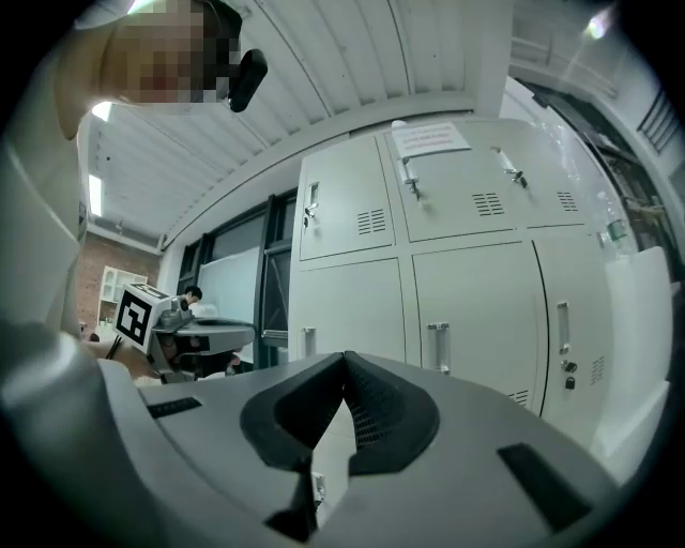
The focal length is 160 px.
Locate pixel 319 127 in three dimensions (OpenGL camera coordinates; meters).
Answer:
(-0.210, 1.324, -1.169)

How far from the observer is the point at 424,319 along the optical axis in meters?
0.298

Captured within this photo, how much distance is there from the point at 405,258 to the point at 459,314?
0.161 metres

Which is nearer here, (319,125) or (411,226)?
(411,226)

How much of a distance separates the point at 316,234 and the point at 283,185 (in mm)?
1525

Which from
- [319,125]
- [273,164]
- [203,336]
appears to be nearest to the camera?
[203,336]

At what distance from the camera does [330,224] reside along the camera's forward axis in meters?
0.434

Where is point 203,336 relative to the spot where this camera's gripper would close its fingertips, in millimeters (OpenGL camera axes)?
(-161, -23, -47)

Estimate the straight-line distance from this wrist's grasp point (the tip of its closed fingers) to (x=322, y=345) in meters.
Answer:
0.285

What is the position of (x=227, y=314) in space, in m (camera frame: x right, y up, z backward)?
(-1.364, -0.476, -1.658)

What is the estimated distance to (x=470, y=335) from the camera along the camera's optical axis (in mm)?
256

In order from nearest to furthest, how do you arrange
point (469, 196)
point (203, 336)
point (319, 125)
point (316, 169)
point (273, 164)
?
point (203, 336) < point (469, 196) < point (316, 169) < point (319, 125) < point (273, 164)

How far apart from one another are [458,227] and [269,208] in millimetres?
1811

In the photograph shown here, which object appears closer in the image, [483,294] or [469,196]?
[483,294]

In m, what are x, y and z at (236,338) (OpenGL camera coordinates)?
(-0.139, -0.084, -0.180)

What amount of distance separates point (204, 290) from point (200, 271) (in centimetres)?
42.3

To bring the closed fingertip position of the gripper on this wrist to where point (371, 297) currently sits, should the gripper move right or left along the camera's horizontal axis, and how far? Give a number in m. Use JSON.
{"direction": "right", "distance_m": 0.071}

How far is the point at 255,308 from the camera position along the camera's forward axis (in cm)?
136.8

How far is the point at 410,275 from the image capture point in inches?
12.89

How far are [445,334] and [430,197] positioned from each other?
0.312 m

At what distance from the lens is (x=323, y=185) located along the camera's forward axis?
0.479 m

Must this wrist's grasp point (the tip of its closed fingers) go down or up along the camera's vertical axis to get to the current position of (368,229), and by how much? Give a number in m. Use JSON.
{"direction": "up", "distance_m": 0.162}

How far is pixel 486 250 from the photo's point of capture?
0.274 metres

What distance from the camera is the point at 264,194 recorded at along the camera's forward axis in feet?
5.457

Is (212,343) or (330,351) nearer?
(212,343)

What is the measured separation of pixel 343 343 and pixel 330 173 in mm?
505

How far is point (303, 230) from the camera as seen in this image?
465mm
